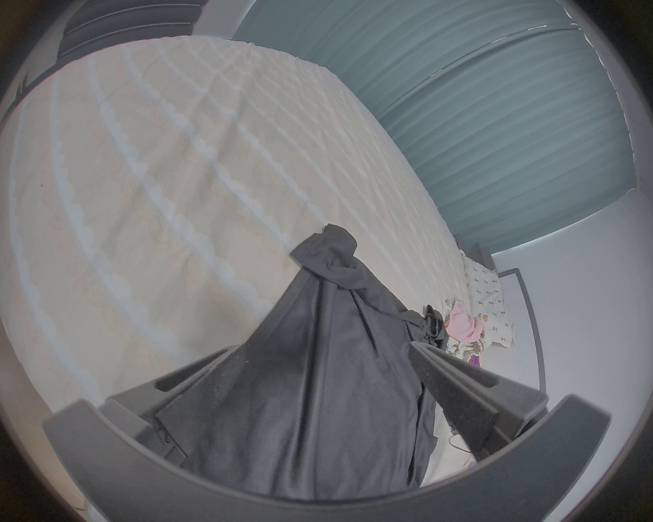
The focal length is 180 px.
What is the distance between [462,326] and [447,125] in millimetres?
1359

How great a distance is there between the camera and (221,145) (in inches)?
6.90

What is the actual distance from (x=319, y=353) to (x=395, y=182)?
1.995 ft

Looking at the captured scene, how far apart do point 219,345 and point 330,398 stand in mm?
136

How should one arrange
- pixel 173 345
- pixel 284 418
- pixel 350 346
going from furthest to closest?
pixel 350 346, pixel 284 418, pixel 173 345

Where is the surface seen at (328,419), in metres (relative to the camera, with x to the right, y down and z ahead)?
(0.003, 0.179, 0.158)

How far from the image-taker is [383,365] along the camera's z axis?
0.794ft

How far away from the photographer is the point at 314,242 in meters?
0.219

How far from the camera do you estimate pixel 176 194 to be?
0.433 feet

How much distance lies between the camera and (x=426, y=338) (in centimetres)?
35.4

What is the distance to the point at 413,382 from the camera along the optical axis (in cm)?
28.0

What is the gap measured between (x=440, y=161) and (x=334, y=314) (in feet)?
5.038

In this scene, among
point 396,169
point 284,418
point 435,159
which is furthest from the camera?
point 435,159

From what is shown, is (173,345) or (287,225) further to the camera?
(287,225)

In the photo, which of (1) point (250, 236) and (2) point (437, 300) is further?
(2) point (437, 300)

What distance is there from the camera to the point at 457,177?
1.138 meters

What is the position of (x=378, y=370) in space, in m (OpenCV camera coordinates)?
(0.080, 0.166, 0.233)

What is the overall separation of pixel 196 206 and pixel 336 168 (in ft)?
0.898

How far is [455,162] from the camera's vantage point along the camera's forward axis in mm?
1072

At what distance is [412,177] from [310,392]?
3.403 ft

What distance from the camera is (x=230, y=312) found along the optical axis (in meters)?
0.141

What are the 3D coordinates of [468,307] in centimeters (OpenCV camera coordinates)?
(85.8, 28.1, 86.3)

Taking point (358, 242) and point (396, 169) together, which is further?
point (396, 169)
